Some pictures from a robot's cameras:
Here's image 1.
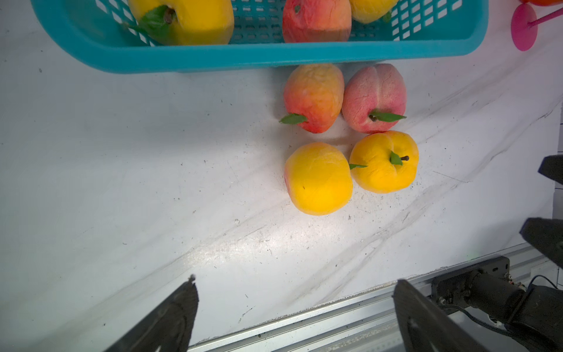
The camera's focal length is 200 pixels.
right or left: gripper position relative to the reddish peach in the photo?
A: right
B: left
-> B
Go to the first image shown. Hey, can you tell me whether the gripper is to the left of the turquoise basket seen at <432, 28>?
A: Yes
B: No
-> A
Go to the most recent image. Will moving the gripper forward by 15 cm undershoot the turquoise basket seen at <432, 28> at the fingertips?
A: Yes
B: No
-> A
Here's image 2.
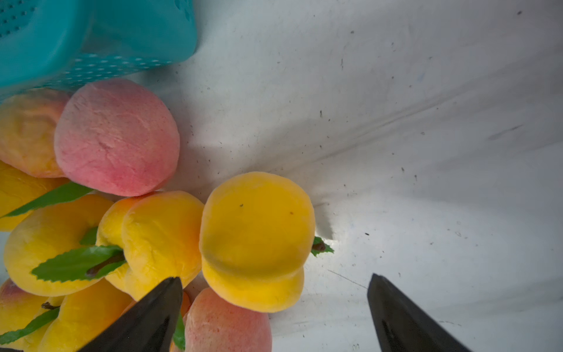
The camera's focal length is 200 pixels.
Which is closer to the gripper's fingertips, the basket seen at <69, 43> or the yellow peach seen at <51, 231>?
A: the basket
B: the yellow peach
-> A
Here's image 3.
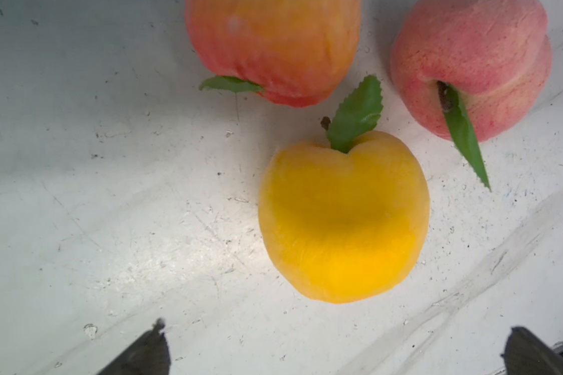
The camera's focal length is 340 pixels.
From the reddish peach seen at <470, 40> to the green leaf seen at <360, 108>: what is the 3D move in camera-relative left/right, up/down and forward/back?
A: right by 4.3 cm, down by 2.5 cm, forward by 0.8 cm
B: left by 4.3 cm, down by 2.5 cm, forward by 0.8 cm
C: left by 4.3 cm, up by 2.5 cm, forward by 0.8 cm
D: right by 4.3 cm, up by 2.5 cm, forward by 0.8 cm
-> B
